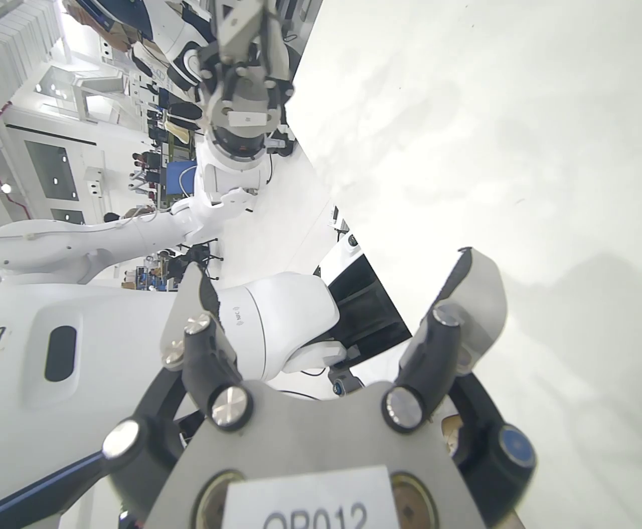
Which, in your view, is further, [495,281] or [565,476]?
[565,476]

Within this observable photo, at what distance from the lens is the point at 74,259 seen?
0.423m

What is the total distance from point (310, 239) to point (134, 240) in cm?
131.4

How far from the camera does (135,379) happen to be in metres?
0.310

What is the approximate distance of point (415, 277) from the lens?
288mm

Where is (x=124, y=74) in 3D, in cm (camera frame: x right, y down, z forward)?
(-300.9, -271.1, 329.8)

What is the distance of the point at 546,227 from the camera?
0.634ft

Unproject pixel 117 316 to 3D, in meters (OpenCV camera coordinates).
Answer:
(-0.318, 0.095, 0.341)

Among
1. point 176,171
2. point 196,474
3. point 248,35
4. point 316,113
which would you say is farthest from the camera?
point 176,171

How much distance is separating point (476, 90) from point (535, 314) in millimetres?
229

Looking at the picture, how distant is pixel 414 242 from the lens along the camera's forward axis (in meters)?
0.289

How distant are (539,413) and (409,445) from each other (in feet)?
0.776

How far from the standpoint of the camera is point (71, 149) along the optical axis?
12.279 ft

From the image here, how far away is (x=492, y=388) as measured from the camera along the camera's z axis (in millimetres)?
222

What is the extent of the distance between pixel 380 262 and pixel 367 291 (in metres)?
0.546

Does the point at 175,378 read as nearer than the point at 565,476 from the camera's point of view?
Yes

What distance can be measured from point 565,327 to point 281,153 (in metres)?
2.165

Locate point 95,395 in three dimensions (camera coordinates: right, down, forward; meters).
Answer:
(-0.289, 0.178, 0.277)

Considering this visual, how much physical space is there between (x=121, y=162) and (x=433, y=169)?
5.573m

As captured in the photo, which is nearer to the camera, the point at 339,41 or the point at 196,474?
the point at 196,474

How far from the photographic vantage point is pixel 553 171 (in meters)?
0.190

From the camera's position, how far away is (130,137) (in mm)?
3899

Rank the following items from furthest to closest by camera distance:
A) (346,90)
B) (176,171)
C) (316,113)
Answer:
1. (176,171)
2. (316,113)
3. (346,90)
